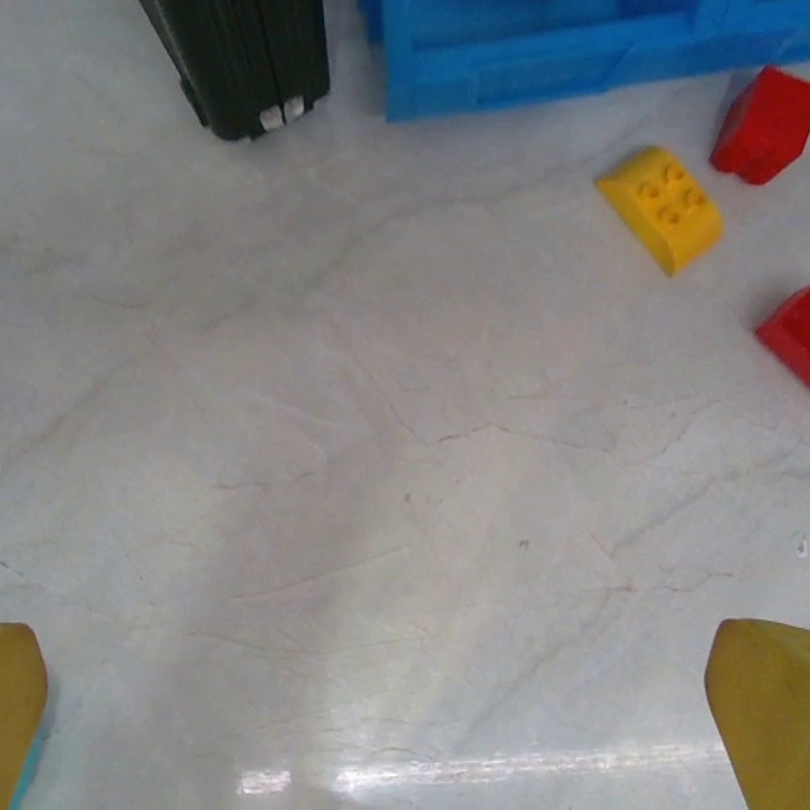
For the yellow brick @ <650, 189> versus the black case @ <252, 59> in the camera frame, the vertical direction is down.
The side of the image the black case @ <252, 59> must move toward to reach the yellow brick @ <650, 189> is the right.
